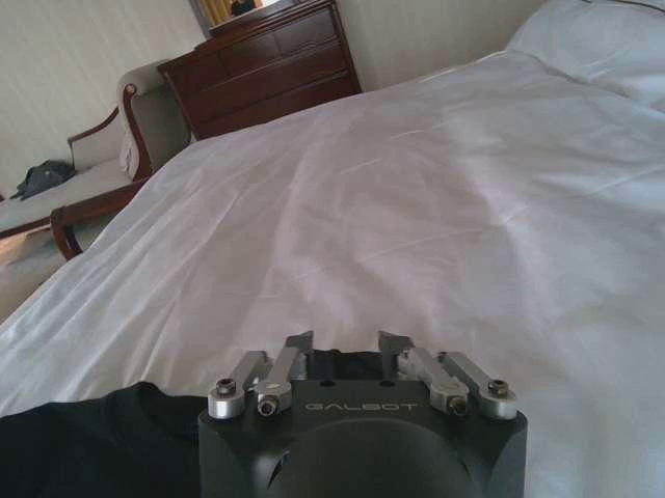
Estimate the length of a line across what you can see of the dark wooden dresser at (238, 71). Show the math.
Real size ≈ 108.8 cm
Edges: (175, 92), (345, 38)
Apparent size = √((345 - 175)² + (92 - 38)²) = 178 px
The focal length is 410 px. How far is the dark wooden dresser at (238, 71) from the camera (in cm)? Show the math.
Depth = focal length × real size / apparent size = 410 × 108.8 / 178 = 250.6 cm
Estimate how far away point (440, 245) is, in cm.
41.1
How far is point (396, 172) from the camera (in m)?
0.589
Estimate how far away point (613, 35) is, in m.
0.661
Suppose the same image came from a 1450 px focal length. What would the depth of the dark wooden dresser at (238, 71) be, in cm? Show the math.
Depth = focal length × real size / apparent size = 1450 × 108.8 / 178 = 886.3 cm
